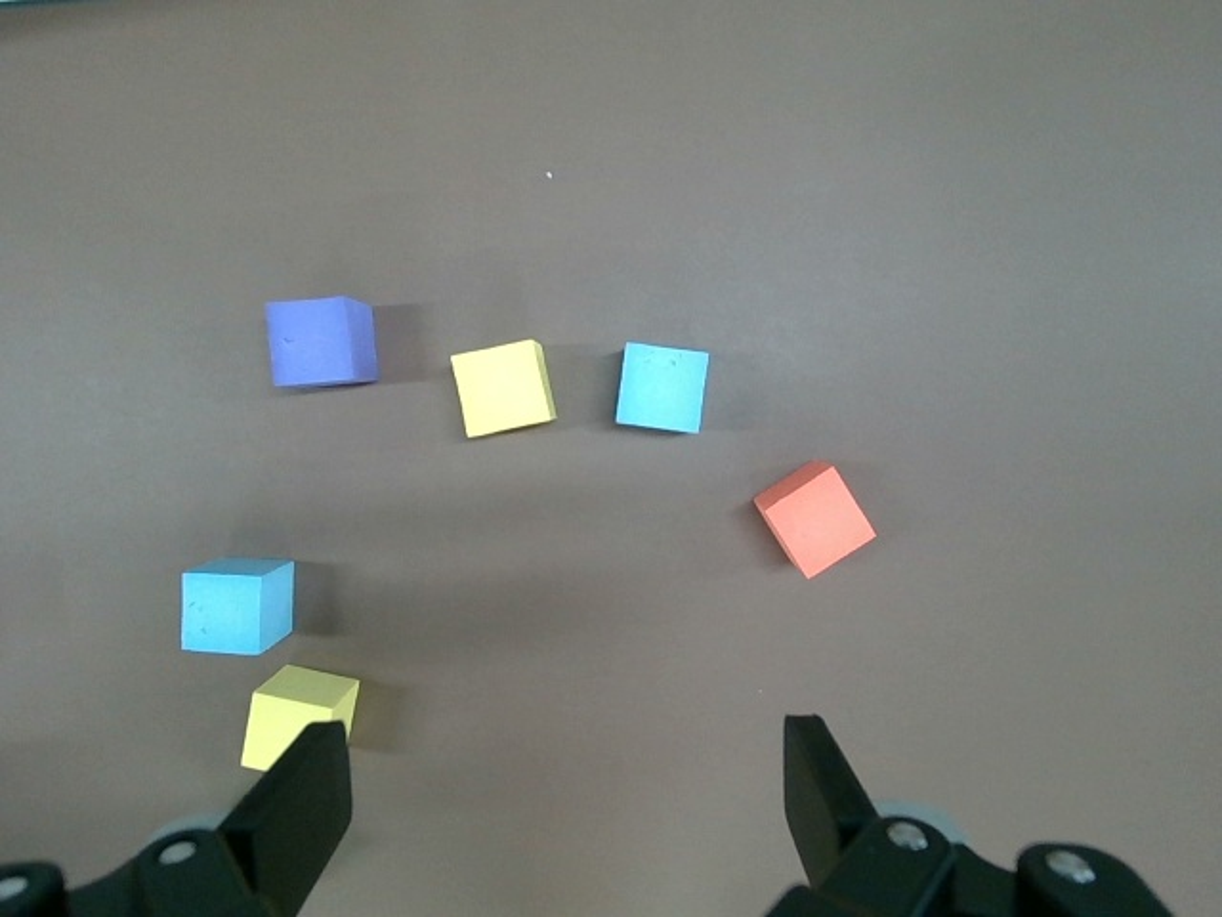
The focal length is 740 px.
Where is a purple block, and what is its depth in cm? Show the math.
Pixel: (319, 339)
Opposite edges: (270, 346), (373, 337)
Apparent size = √((373 − 270)² + (346 − 337)²) = 103 px
Physical size ≈ 7.4 cm
Distance = focal length × physical size / apparent size = 740 × 7.4 / 103 = 53.2 cm
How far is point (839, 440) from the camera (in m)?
0.594
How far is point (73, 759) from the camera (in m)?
0.618
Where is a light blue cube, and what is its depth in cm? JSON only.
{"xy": [235, 597], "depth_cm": 54.6}
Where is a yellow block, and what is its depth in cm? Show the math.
Pixel: (503, 381)
Opposite edges: (460, 397), (546, 379)
Apparent size = √((546 − 460)² + (397 − 379)²) = 88 px
Physical size ≈ 6.4 cm
Distance = focal length × physical size / apparent size = 740 × 6.4 / 88 = 53.8 cm
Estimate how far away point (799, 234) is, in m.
0.581
